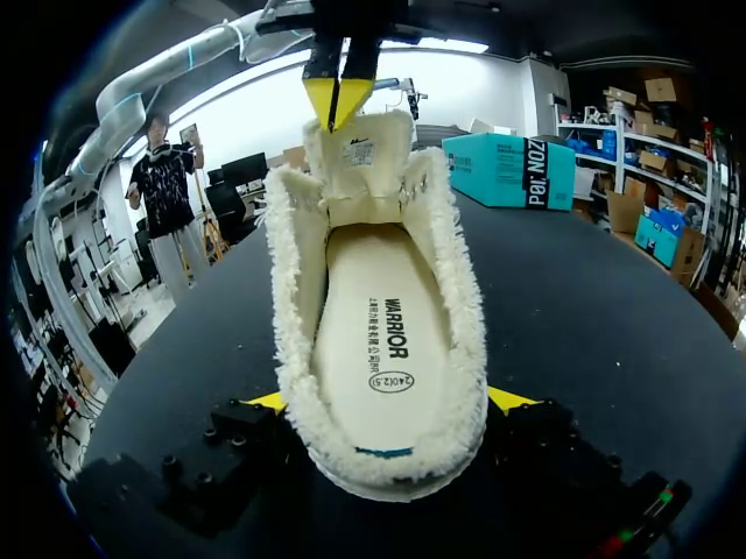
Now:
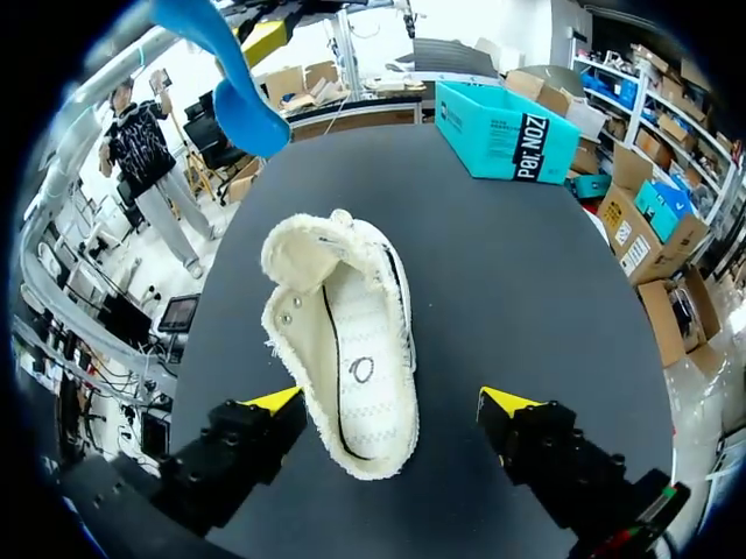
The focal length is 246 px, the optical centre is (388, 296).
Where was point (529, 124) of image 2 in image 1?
[531, 147]
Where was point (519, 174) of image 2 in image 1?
[530, 201]
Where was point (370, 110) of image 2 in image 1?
hidden
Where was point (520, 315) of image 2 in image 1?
[574, 287]
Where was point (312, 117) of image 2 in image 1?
hidden
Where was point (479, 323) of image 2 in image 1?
[534, 294]
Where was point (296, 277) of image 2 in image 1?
[314, 162]
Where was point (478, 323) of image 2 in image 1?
[533, 294]
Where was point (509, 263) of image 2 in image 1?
[544, 253]
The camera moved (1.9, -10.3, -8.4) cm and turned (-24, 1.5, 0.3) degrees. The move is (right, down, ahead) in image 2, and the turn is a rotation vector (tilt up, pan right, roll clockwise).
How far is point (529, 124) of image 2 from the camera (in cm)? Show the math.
Match in image 1: (531, 147)
Lens distortion: too large to triangulate
Depth ~ 28.5 cm
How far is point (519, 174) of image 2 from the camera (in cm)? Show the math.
Match in image 1: (530, 201)
Lens distortion: too large to triangulate
Depth ~ 37.7 cm
